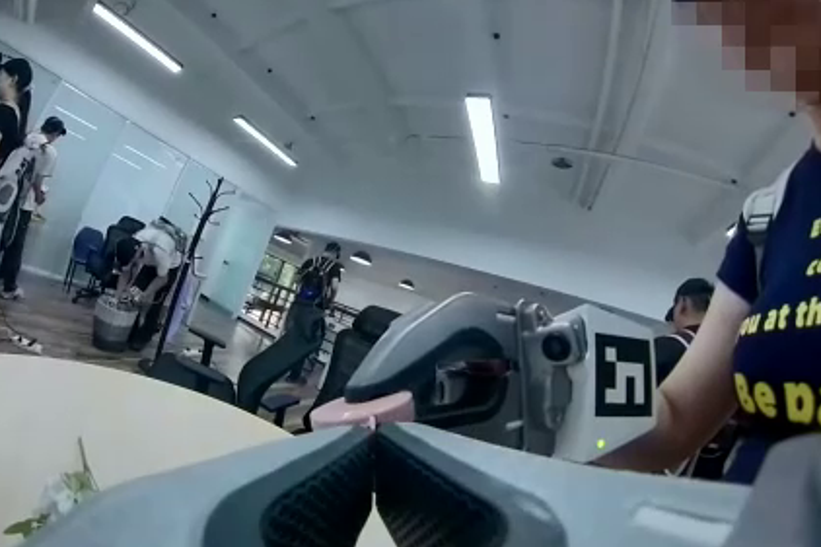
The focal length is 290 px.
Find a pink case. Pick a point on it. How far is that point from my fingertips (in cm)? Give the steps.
Where the fingertips would meet: at (393, 415), depth ≈ 11.0 cm
Pink case: at (364, 411), depth ≈ 12.5 cm
Forward = object depth - fingertip depth = 12.5 - 11.0 = 1.5 cm
Right of the fingertips ≈ -1.2 cm
Down from the fingertips ≈ 0.6 cm
Straight-line distance = sqrt(forward^2 + right^2 + down^2) = sqrt(1.5^2 + (-1.2)^2 + 0.6^2) = 2.0 cm
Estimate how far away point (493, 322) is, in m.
0.170
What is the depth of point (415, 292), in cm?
547.4
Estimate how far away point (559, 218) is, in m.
3.572
